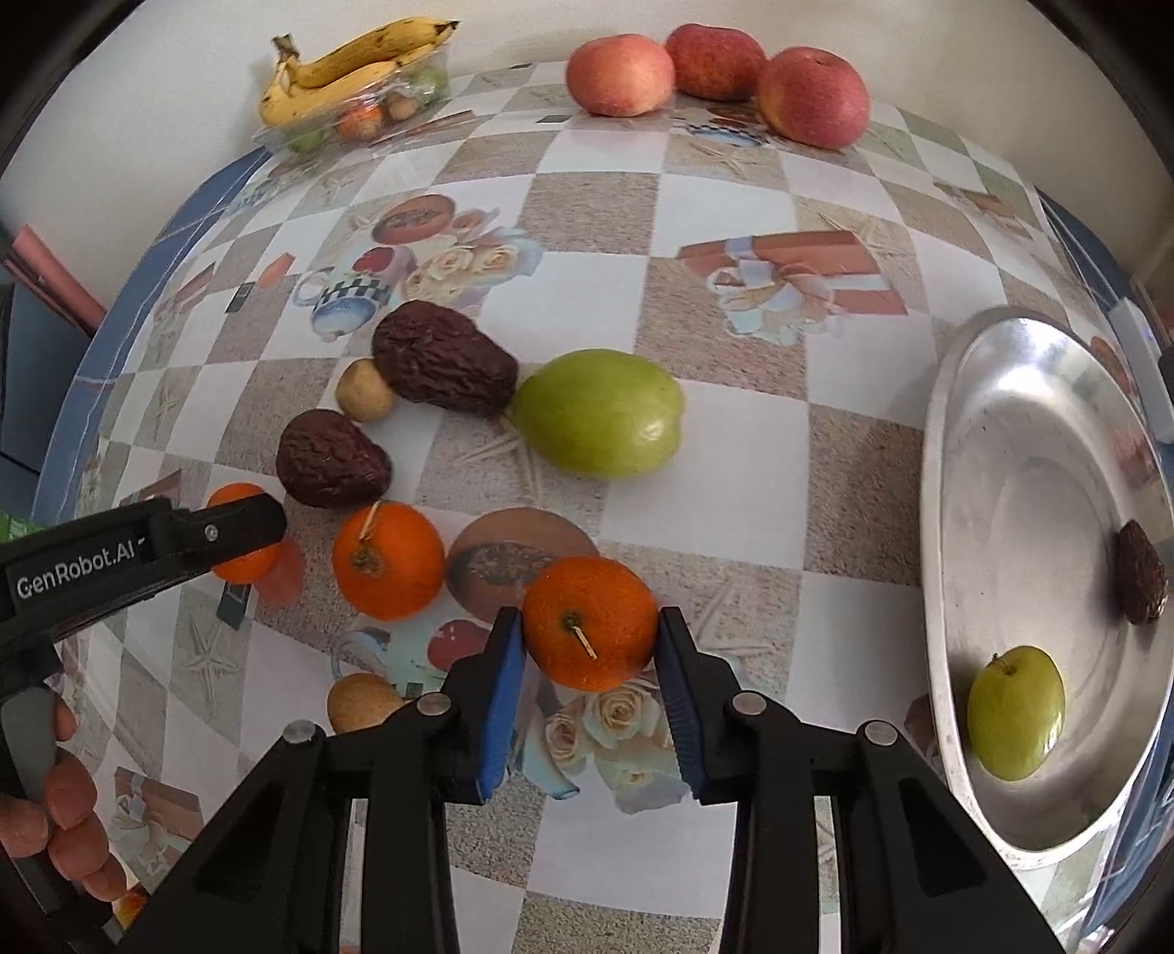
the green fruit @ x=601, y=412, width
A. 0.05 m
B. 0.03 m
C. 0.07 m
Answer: A
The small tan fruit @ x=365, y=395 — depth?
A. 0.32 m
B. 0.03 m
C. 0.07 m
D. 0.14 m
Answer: D
